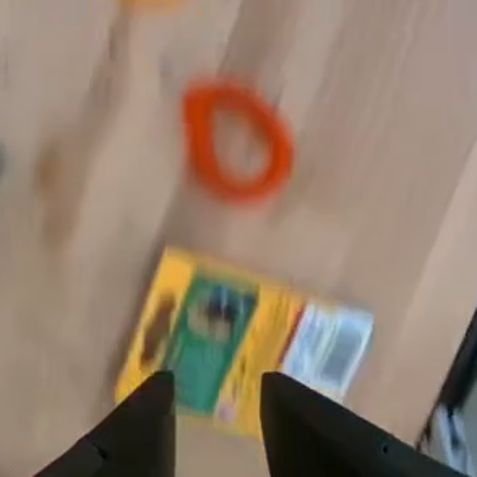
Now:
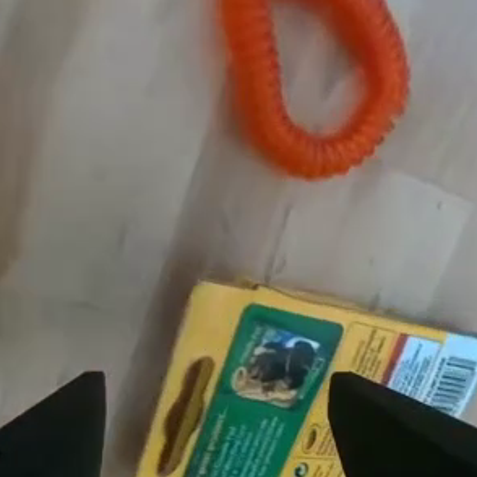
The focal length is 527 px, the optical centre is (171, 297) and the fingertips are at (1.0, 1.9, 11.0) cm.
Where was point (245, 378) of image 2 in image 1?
[197, 317]
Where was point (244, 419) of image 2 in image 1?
[196, 345]
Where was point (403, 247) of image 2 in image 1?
[307, 249]
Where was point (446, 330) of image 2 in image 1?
[338, 301]
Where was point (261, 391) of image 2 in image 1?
[207, 327]
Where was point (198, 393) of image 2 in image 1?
[166, 317]
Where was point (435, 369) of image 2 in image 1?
[330, 331]
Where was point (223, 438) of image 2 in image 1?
[182, 354]
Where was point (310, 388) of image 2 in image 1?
[239, 331]
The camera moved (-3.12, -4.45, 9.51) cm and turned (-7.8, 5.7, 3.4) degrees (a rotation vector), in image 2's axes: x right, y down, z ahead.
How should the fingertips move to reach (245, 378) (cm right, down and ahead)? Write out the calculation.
Same point in image 1: (197, 317)
Lens distortion: small
Without the rotation = (197, 317) rotated by (7.8, -5.7, -3.4) degrees = (143, 245)
Shift in y = 245 - 378 = -133 px
Pixels from centre = 245 - 297 = -52 px
Depth = (focal length · move down - pixels from centre · move ahead) / shift = (527 · (-4.45) - (-52) · 9.51) / (-133) = (-2345.15 - (-494.52)) / (-133) = -1850.63 / (-133) = 13.9 cm
Right of the camera = (x - centre x) · depth / focal length = (245 - 171) · 13.9 / 527 = 2.0 cm
Down from the camera = (y - centre y) · depth / focal length = (378 - 297) · 13.9 / 527 = 2.1 cm
From the fingertips = (right, down, depth) - fingertips = (2.0, 2.1, 13.9) - (1.0, 1.9, 11.0) = (1.0, 0.2, 2.9) cm
Would the fingertips close on that exact spot? no
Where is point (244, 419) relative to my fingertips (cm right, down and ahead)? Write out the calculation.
Same point in image 1: (196, 345)
Lens distortion: small
Without the rotation = (196, 345) rotated by (7.8, -5.7, -3.4) degrees = (144, 273)
Shift in y = 273 - 419 = -146 px
Pixels from centre = 273 - 297 = -24 px
Depth = (focal length · move down - pixels from centre · move ahead) / shift = (527 · (-4.45) - (-24) · 9.51) / (-146) = (-2345.15 - (-228.24)) / (-146) = -2116.91 / (-146) = 14.5 cm
Right of the camera = (x - centre x) · depth / focal length = (244 - 171) · 14.5 / 527 = 2.0 cm
Down from the camera = (y - centre y) · depth / focal length = (419 - 297) · 14.5 / 527 = 3.4 cm
From the fingertips = (right, down, depth) - fingertips = (2.0, 3.4, 14.5) - (1.0, 1.9, 11.0) = (1.0, 1.5, 3.5) cm
Would the fingertips close on that exact spot? no
